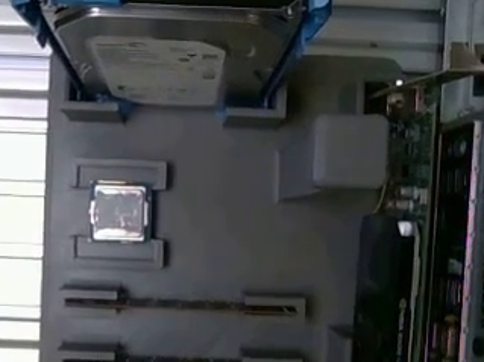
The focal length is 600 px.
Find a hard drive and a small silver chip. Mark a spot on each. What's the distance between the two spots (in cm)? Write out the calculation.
Hard drive: at (172, 35), depth ≈ 24.2 cm
Small silver chip: at (119, 205), depth ≈ 35.6 cm
Offset in the image plane ≈ 7.0 cm
Depth offset = 35.6 − 24.2 = 11.4 cm
Distance = √(offset in the image plane² + depth offset²) = √(7.0² + 11.4²) = 13.4 cm
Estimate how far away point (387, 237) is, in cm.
30.9
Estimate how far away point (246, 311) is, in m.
0.366
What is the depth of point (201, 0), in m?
0.220
